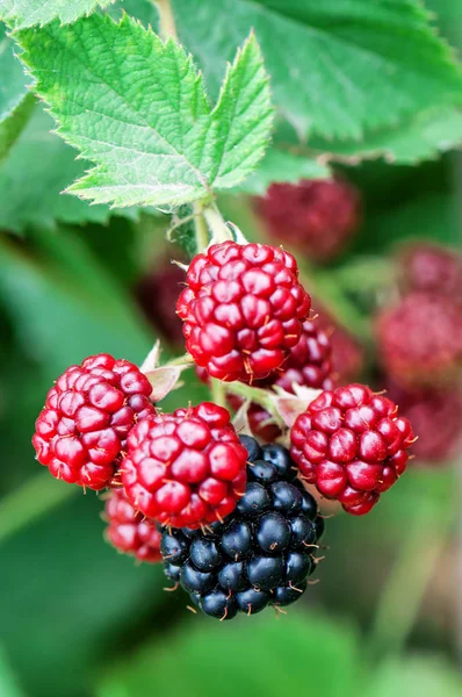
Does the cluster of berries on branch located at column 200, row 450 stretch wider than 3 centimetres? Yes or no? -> Yes
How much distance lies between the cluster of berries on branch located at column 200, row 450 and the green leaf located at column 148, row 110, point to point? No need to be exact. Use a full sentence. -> The real-world distance between the cluster of berries on branch located at column 200, row 450 and the green leaf located at column 148, row 110 is approximately 5 centimetres.
